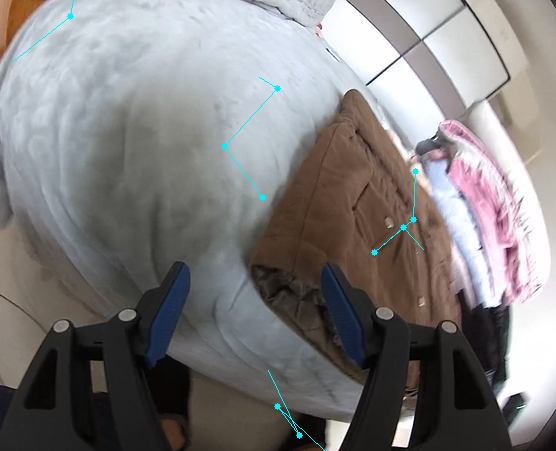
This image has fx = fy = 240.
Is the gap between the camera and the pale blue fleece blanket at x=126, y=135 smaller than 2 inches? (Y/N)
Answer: N
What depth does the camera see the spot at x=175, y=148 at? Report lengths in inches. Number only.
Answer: 5.9
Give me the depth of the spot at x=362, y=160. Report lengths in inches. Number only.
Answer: 12.7
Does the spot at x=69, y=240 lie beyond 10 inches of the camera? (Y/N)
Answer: N
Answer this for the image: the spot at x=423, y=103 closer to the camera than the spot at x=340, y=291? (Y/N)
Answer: N
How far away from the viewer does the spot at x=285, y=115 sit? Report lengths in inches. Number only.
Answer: 11.0
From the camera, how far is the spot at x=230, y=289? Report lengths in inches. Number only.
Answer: 6.4
